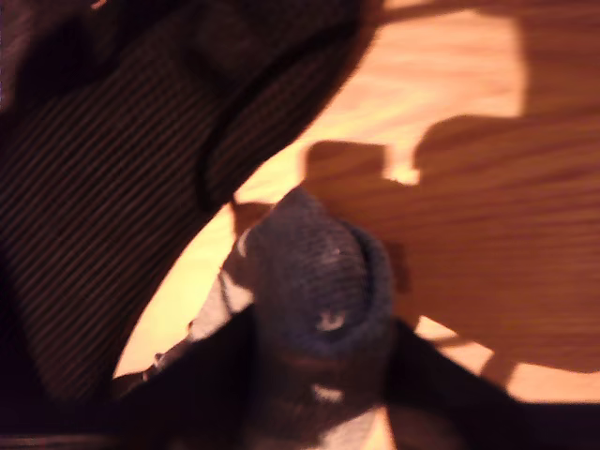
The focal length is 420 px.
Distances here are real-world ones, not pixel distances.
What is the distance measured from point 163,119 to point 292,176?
49 mm

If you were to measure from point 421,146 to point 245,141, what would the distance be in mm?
58

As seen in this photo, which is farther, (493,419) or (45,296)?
(45,296)

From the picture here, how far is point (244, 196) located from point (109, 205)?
51mm

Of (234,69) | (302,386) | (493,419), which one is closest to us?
(493,419)

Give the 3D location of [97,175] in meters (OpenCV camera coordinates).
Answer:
(-0.077, -0.019, 0.157)

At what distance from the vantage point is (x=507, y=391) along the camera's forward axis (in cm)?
14.4

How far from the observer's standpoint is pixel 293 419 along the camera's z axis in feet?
0.309

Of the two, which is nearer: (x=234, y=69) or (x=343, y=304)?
(x=343, y=304)

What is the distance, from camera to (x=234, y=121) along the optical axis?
0.142 meters

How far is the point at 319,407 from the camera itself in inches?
3.66

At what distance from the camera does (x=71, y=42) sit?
5.87 inches

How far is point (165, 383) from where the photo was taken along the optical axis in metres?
0.083

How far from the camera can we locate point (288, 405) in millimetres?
93

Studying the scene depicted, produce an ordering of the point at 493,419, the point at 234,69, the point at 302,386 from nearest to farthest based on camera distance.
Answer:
the point at 493,419
the point at 302,386
the point at 234,69

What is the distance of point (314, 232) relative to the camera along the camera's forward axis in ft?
0.332

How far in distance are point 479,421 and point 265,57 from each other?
0.117m

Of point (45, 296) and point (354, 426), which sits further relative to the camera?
point (45, 296)

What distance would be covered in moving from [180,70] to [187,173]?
0.113 feet

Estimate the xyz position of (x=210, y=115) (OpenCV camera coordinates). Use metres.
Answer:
(-0.032, -0.038, 0.144)

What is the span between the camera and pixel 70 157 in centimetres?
15.8

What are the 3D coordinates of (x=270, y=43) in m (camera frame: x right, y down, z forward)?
(-0.011, -0.058, 0.134)
